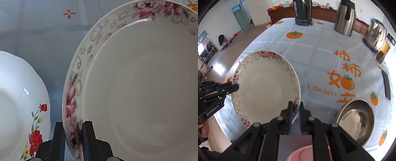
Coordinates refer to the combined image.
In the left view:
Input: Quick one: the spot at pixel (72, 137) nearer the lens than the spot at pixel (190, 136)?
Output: Yes.
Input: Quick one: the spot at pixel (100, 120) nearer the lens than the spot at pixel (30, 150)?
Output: Yes.
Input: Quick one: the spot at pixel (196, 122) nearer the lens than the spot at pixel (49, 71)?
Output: Yes.
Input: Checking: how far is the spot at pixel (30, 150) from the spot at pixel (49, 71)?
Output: 10.6 centimeters.
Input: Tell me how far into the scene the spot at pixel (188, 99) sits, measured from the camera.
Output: 16.2 centimeters.
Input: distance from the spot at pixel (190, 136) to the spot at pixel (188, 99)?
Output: 3.7 centimeters.
